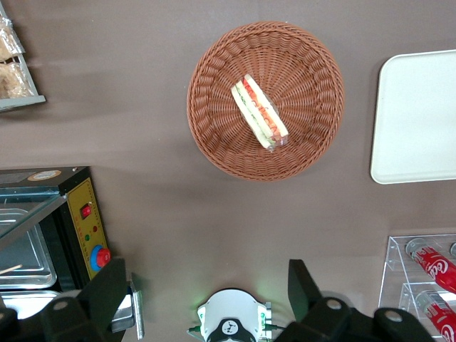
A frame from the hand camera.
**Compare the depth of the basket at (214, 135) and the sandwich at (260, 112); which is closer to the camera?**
Looking at the basket at (214, 135) and the sandwich at (260, 112), what sits nearer the lens is the sandwich.

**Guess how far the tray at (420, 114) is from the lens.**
The distance from the camera to the tray at (420, 114) is 56.3 centimeters.

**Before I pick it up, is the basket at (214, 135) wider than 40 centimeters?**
No

